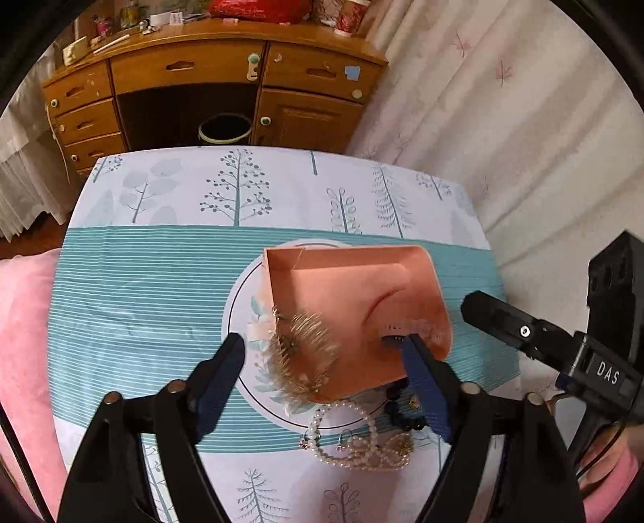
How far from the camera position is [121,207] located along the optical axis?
0.724ft

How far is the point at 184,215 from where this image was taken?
0.795ft

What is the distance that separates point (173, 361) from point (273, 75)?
2.397ft

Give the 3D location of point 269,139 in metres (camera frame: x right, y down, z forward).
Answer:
(-0.177, -0.464, 0.761)

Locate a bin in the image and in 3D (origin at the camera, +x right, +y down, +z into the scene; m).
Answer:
(226, 129), at (-0.410, -0.623, 0.891)

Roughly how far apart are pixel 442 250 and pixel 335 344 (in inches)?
8.57

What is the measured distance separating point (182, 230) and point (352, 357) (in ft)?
0.730

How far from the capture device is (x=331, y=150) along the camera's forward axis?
0.841m

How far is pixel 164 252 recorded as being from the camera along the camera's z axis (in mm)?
221

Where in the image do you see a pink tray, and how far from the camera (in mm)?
(346, 258), 247 mm

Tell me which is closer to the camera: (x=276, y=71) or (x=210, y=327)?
(x=210, y=327)

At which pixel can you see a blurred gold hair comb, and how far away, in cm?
(306, 354), 21.3 cm

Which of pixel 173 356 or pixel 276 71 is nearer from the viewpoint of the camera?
pixel 173 356

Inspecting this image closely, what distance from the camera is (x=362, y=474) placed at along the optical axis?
7.46 inches

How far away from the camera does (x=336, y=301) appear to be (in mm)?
254

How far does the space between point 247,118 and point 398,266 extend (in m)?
0.940

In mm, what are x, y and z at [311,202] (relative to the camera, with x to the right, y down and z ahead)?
(-11, -85, 295)

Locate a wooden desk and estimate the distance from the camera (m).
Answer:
(209, 81), 0.502 m

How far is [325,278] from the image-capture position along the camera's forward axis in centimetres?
26.0

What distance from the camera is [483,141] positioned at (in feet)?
1.202

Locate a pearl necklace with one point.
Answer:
(362,451)

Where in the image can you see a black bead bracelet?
[403, 419]

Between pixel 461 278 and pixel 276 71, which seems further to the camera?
pixel 276 71
